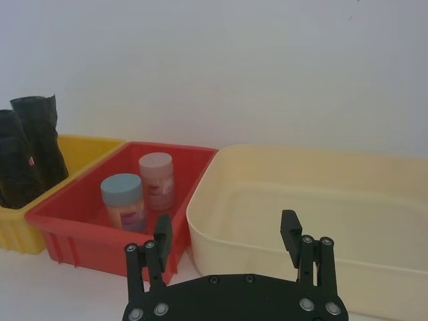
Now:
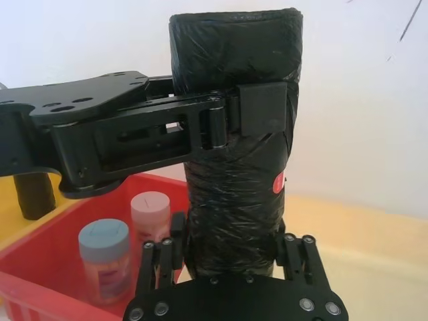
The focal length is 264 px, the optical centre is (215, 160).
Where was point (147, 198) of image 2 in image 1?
[152, 157]
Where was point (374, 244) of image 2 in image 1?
[350, 182]
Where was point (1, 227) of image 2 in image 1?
hidden
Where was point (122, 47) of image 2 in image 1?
[113, 29]
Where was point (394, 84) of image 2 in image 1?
[356, 40]
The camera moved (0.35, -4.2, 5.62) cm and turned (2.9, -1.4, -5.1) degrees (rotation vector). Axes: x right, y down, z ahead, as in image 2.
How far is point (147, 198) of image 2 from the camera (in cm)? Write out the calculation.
In image 1: (152, 157)
Lens distortion: small
Corrected for the turn = (152, 157) rotated by (-2.9, 1.4, 5.1) degrees = (159, 165)
Shift in y = 165 − 198 = -33 px
Pixels from centre = 165 − 160 = 5 px
Depth = (focal length × move down − pixels from centre × move ahead) / shift = (264 × (-4.2) − 5 × 5.62) / (-33) = (-1108.8 − 28.1) / (-33) = -1136.9 / (-33) = 34.5 cm
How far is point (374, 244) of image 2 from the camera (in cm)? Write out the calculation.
In image 1: (350, 182)
Lens distortion: small
Corrected for the turn = (350, 182) rotated by (-2.9, 1.4, 5.1) degrees = (356, 208)
Shift in y = 208 − 244 = -36 px
Pixels from centre = 208 − 160 = 48 px
Depth = (focal length × move down − pixels from centre × move ahead) / shift = (264 × (-4.2) − 48 × 5.62) / (-36) = (-1108.8 − 269.76) / (-36) = -1378.56 / (-36) = 38.3 cm
